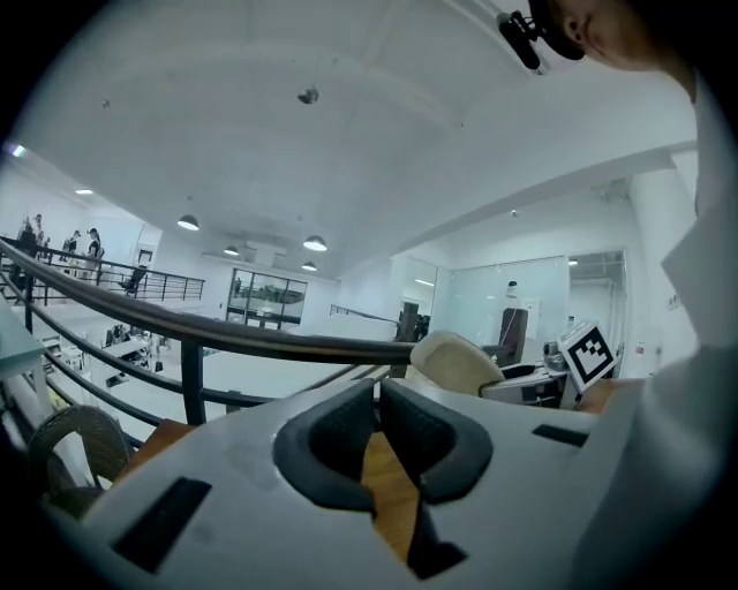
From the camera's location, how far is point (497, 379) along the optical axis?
0.212m

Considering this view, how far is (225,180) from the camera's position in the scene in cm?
289.2

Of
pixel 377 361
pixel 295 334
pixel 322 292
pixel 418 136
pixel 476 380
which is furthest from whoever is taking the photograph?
pixel 322 292

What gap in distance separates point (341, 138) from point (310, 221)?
2876mm

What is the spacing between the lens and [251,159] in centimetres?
252.0

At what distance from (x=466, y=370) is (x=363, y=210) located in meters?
4.503

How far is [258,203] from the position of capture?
12.782 feet

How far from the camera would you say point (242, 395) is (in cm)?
42.5

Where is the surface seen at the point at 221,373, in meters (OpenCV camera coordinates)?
(-1.653, 0.892, 1.449)

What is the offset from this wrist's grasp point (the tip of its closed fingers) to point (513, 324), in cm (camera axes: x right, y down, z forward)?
(99.5, 17.6, 93.8)

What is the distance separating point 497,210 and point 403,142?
1.934m

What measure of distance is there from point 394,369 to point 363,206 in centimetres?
365.0

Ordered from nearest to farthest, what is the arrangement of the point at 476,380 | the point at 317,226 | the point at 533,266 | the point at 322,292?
the point at 476,380
the point at 533,266
the point at 317,226
the point at 322,292

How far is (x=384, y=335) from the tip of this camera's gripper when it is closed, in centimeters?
220.5

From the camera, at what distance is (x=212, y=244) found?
4.800 meters

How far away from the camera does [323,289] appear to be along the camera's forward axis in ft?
22.397

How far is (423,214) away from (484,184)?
94.4 centimetres

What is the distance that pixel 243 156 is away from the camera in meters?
2.394

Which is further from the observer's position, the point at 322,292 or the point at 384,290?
the point at 322,292

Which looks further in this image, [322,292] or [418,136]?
[322,292]

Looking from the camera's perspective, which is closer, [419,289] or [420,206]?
[420,206]

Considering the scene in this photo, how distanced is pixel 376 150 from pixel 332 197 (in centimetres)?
166.8

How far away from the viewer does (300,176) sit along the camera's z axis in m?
3.114

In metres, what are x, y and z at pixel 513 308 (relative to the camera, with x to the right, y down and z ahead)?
(1.014, 0.115, 1.067)

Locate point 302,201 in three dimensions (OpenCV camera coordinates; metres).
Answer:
(-1.761, -2.275, 3.881)

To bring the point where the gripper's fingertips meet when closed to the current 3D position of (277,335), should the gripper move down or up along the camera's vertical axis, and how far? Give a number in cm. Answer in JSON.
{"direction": "down", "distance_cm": 7.1}

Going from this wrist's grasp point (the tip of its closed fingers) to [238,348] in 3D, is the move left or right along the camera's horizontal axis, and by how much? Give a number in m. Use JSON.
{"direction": "left", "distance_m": 0.384}
